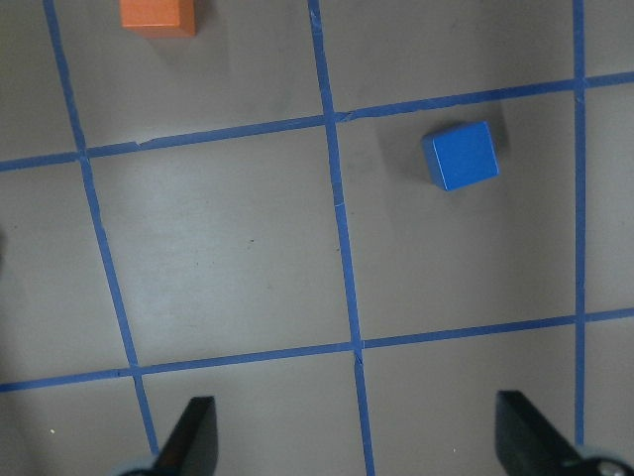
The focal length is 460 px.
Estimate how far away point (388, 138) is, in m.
0.446
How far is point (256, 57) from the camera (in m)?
0.430
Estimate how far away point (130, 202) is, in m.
0.464
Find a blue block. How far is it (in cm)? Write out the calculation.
Position in the image: (459, 153)
Edge pixels: (428, 166), (492, 147)
Size in pixels = √((492 − 428)² + (166 − 147)²) = 67 px
Physical size ≈ 5.9 cm
Distance = focal length × physical size ÷ size in pixels = 460 × 5.9 ÷ 67 = 40.5 cm
